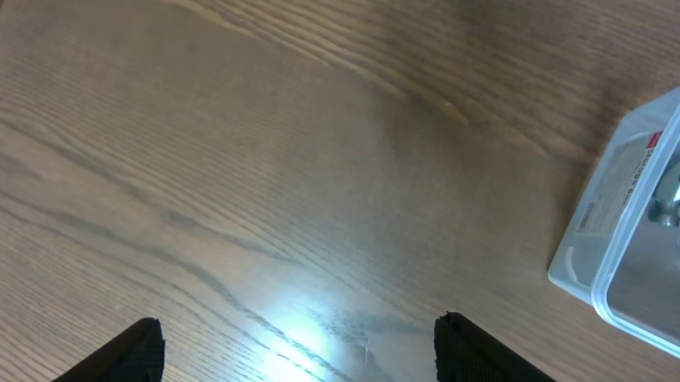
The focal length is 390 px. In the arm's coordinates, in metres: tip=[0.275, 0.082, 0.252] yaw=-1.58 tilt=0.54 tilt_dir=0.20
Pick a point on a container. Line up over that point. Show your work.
Container: pixel (635, 286)
Where the gripper would land: (348, 255)
Offset right in the image: about 0.241 m
Offset up in the image: about -0.022 m
Image right, in the arm's axes = (cos(yaw), sin(yaw)) = (cos(-1.58), sin(-1.58)) = (-0.009, -1.000)
Image up, in the arm's axes = (-sin(yaw), cos(yaw)) = (1.000, -0.009)
Move = offset right * image right + offset up * image up = 0.241 * (-0.009, -1.000) + (-0.022) * (1.000, -0.009) = (-0.024, -0.241) m
Target = tip + move = (0.275, 0.082) + (-0.024, -0.241) = (0.251, -0.159) m
Distance to move = sqrt((-0.024)^2 + (-0.241)^2) = 0.242 m
Lined up before the move (within 0.02 m)? 0.242 >= 0.02, so no
